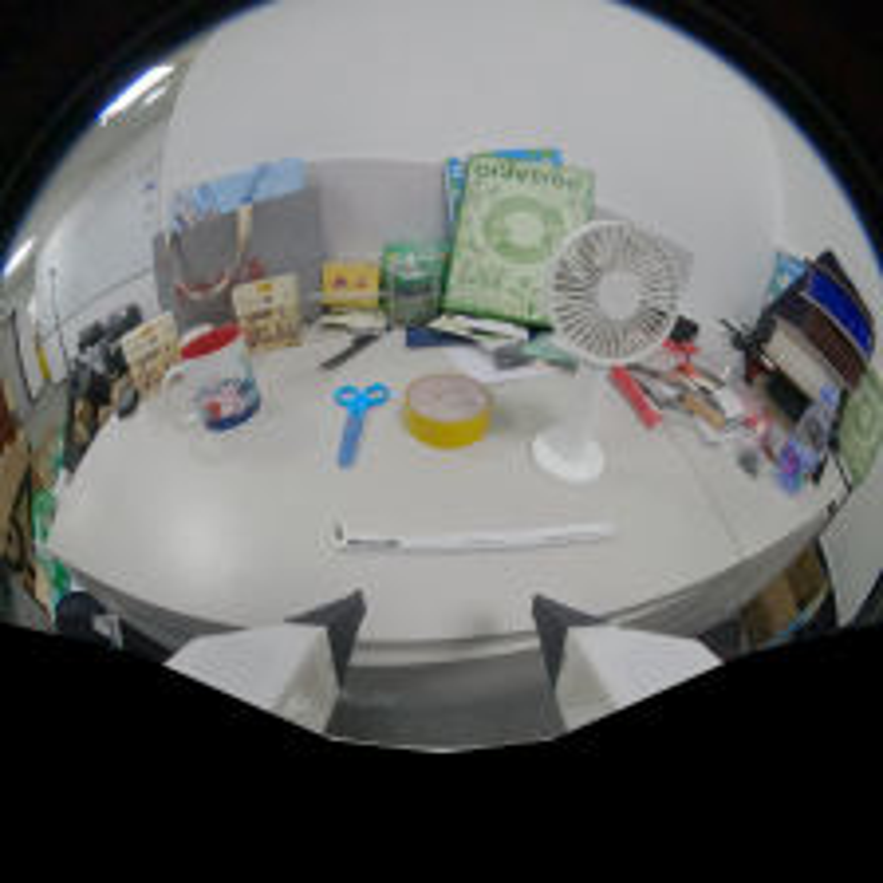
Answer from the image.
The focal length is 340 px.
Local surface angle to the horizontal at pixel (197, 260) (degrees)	83 deg
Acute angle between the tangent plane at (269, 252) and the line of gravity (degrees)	4 deg
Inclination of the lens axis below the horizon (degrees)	41 deg
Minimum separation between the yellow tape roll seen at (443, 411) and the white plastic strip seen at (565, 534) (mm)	96 mm
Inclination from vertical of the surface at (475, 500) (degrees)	90 deg
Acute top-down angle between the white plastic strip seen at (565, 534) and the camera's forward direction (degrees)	87 deg
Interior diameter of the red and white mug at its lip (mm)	68 mm
